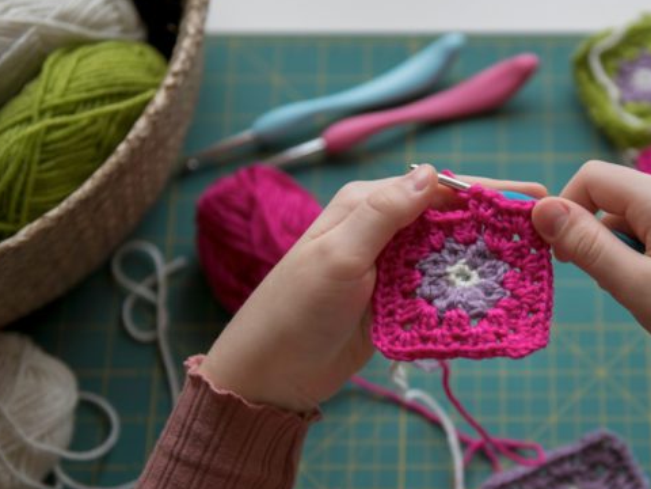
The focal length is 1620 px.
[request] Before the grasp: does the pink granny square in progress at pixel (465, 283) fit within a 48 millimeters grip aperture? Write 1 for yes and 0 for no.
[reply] 0
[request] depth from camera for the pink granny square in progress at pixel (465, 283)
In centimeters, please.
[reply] 60.1 centimeters.
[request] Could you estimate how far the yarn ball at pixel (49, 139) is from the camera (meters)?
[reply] About 0.663 meters.
